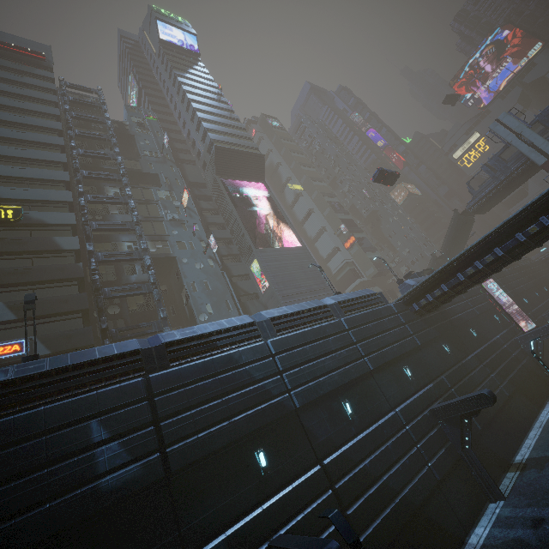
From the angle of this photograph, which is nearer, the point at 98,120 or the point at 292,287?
the point at 292,287

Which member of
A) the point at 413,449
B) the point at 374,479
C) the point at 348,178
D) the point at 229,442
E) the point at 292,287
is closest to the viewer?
the point at 229,442

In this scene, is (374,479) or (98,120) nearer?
(374,479)

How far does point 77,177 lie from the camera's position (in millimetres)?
29219

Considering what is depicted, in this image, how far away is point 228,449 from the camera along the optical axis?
11.0 metres

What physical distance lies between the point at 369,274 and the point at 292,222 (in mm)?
24281

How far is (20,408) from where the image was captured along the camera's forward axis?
30.5 ft

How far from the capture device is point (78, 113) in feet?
119

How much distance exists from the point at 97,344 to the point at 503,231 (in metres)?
30.3

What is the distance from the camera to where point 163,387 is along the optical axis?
11164 millimetres

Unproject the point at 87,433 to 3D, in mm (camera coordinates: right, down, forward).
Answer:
(-6330, 5398, 9312)

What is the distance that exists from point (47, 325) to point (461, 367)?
99.6ft

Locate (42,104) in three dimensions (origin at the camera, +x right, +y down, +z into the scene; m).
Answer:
(-27.95, -20.51, 33.06)

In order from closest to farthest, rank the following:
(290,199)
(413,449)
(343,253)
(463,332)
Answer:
(413,449) < (463,332) < (343,253) < (290,199)

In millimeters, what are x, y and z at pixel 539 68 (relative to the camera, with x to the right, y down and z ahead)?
(75016, -58481, 77812)

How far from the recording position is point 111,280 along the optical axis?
86.8ft

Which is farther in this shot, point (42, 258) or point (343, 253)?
point (343, 253)

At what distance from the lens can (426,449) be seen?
1491 centimetres

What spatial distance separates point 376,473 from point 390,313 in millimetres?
11076

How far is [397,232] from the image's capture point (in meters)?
70.1

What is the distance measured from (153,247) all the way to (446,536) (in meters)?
32.0

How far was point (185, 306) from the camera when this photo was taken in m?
30.9

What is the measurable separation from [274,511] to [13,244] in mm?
25737
